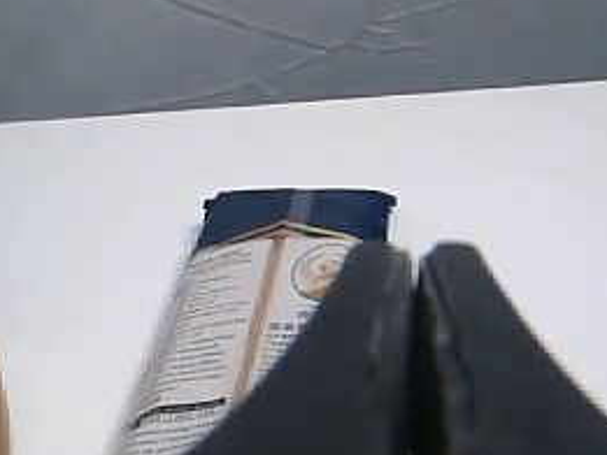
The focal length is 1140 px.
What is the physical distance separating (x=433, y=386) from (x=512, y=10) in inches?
37.03

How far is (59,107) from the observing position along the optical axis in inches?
42.64

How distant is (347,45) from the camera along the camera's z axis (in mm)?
1024

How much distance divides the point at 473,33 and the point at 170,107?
0.945 feet

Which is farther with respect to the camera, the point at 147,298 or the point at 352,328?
the point at 147,298

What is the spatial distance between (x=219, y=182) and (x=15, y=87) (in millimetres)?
464

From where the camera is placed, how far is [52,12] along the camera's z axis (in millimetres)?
1038

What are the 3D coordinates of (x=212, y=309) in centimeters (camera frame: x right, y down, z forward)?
(-4.0, 3.6, 52.2)

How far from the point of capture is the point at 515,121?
0.705m

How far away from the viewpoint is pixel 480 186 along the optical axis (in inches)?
25.12

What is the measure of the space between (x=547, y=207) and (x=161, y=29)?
1.721ft

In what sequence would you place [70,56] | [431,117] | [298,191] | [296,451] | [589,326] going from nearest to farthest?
[296,451]
[589,326]
[298,191]
[431,117]
[70,56]

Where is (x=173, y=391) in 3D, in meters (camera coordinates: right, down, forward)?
(-0.051, 0.064, 0.479)

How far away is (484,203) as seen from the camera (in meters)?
0.622

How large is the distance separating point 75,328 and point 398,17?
534mm

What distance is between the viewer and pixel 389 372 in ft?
0.298

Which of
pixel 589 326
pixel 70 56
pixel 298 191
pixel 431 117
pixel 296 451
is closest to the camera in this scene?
pixel 296 451

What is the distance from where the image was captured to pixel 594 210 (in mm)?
602

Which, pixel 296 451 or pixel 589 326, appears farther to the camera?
pixel 589 326

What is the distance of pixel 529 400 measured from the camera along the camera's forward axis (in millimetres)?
85

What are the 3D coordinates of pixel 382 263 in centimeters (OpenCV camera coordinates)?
(0.8, 0.3, 11.1)

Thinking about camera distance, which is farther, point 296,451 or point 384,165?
point 384,165
